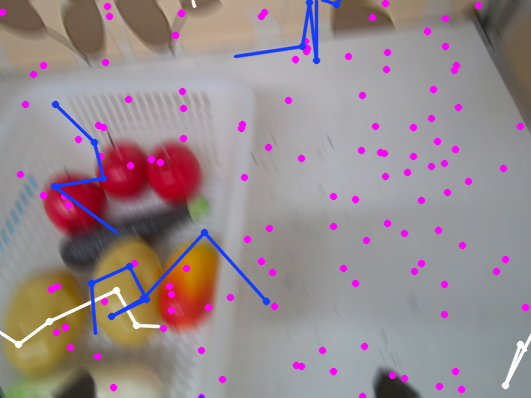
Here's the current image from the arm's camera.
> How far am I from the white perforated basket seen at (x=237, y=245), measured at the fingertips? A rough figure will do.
11cm.
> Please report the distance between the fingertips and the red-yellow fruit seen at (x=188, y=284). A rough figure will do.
16cm.
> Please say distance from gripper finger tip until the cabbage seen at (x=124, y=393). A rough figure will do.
17cm.
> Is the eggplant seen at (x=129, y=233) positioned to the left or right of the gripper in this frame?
Left.
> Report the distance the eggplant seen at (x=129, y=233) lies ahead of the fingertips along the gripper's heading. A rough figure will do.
20cm.
